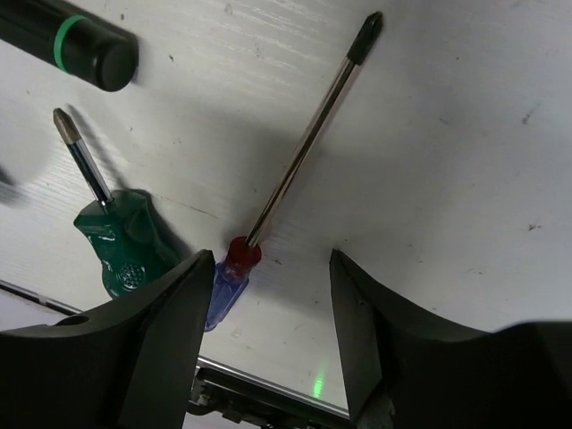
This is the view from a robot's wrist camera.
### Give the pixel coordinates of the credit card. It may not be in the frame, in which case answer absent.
absent

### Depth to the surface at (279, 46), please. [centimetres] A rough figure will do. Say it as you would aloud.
ten centimetres

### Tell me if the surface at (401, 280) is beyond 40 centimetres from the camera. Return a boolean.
false

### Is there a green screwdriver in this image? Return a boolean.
true

